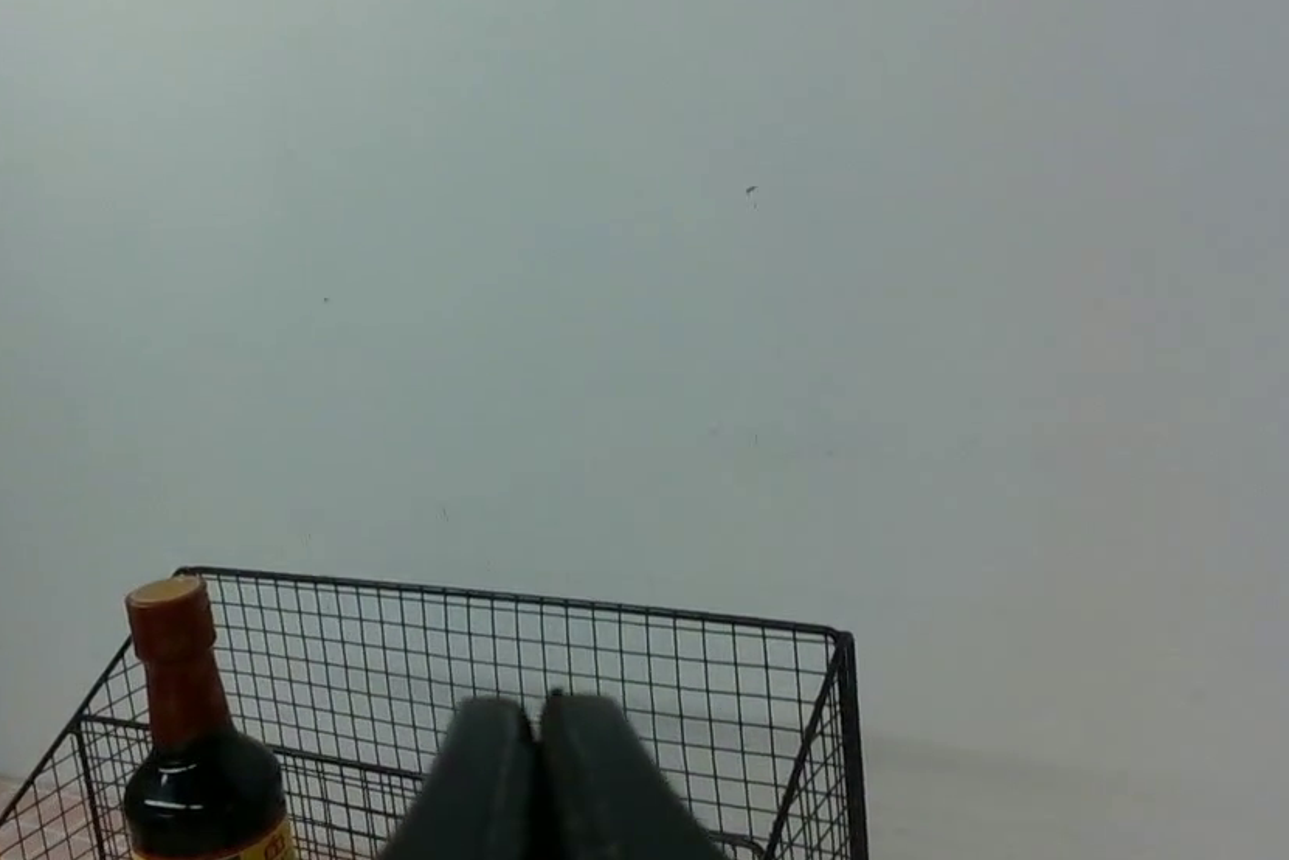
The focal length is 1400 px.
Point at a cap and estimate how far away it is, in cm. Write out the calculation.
Position in the image: (174, 632)
Edges: (163, 580), (178, 661)
Size in pixels = √((178 - 163)² + (661 - 580)²) = 82 px
Real size ≈ 3.3 cm
Depth = focal length × real size / size in pixels = 1400 × 3.3 / 82 = 56.3 cm
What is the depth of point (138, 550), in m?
0.983
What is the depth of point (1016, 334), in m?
0.616
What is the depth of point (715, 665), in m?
0.753
